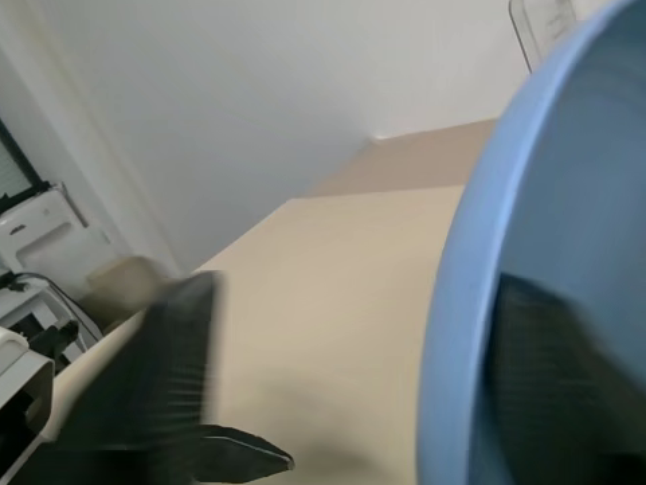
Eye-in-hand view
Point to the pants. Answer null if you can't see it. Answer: null
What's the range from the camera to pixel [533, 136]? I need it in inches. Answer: 3
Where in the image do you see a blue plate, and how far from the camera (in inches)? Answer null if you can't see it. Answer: [592, 272], 6 in
